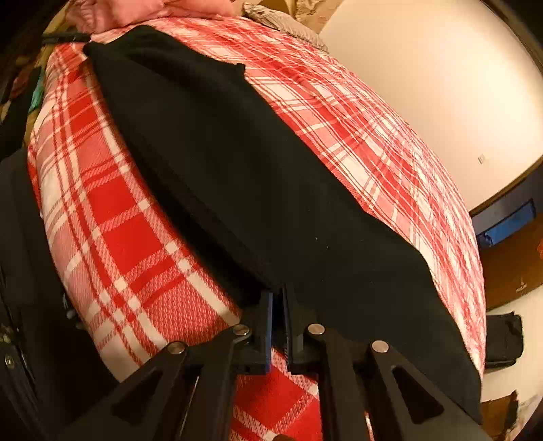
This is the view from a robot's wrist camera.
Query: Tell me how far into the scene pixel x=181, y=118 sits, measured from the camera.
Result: 152 millimetres
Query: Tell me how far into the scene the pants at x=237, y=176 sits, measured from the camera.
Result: 149 millimetres
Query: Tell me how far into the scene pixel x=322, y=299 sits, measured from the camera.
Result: 136 millimetres
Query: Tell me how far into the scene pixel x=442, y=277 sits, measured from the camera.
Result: 253 millimetres
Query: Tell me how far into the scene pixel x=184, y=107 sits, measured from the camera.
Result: 158 millimetres
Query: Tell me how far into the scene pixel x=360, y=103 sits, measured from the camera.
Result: 487 millimetres
